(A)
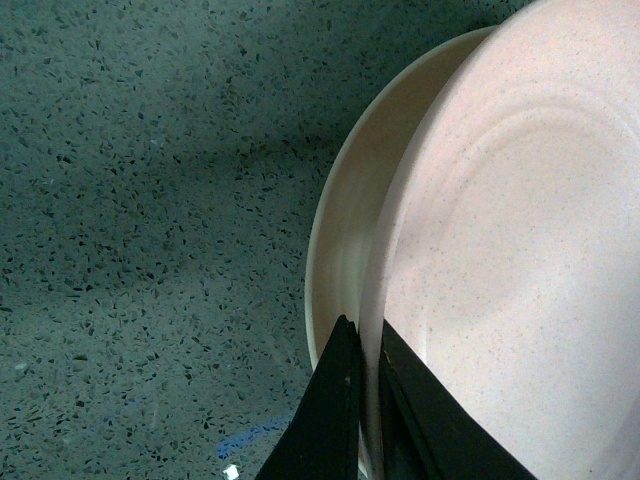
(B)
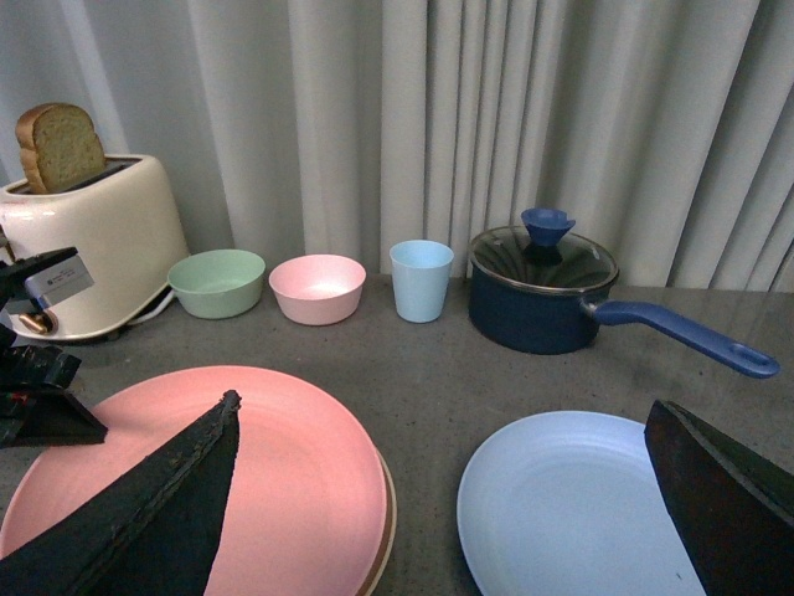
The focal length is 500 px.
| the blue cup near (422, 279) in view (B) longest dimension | 4 in |
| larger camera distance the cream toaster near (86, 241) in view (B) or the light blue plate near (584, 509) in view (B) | the cream toaster |
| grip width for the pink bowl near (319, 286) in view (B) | 4 in |
